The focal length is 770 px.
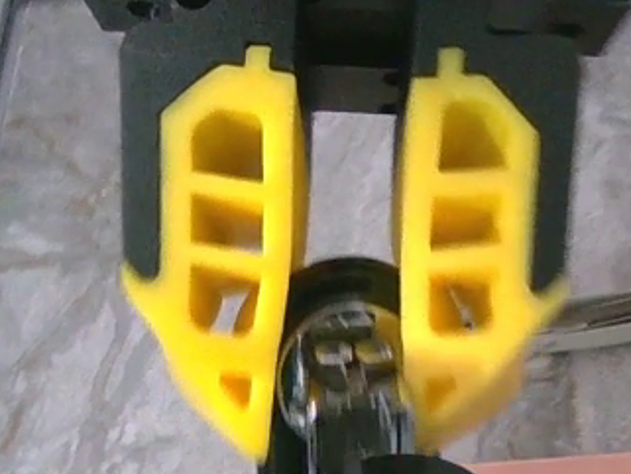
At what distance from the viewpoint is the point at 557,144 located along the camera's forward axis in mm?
117

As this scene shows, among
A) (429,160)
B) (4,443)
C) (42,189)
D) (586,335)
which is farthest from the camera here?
(42,189)

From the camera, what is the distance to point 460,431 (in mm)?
128

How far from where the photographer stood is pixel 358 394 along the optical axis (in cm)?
11.3

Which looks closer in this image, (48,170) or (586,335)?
(586,335)

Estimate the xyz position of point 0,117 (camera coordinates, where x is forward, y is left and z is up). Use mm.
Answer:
(543, 210, 79)

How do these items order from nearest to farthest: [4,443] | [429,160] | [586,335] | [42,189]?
[429,160], [4,443], [586,335], [42,189]

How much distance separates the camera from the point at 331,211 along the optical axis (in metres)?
0.493

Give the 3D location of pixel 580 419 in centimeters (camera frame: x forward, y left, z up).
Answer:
(38.9, -14.0, -9.7)

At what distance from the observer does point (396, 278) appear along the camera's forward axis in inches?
4.92

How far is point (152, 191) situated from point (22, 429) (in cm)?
29.6

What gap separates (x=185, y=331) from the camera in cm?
12.0

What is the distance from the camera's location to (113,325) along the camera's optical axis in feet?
1.380

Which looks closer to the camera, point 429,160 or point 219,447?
point 429,160

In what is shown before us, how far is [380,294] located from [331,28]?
5.0 cm

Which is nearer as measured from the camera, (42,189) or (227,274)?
(227,274)

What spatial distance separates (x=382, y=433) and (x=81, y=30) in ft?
1.894

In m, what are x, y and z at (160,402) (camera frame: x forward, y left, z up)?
(0.387, 0.077, -0.083)

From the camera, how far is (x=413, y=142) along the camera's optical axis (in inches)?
4.59

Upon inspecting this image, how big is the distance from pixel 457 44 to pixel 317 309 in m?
0.046

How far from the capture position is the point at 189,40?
0.120m

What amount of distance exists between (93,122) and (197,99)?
44.6cm

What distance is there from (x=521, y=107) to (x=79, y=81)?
0.506 metres
